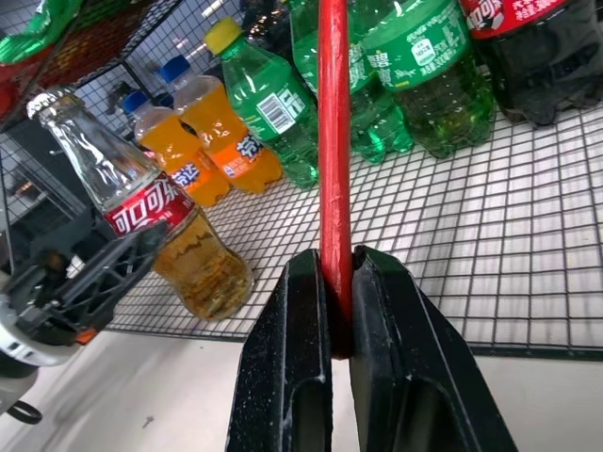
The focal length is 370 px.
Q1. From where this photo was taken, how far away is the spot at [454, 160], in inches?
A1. 10.6 inches.

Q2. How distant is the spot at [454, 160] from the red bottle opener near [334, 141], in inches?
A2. 8.5 inches.

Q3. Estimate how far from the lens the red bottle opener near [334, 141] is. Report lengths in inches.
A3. 3.3 inches.

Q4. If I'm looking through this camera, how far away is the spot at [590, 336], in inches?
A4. 5.3 inches.

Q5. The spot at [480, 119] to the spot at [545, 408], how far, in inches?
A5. 7.4 inches.

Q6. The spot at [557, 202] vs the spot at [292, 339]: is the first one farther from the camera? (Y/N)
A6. Y.

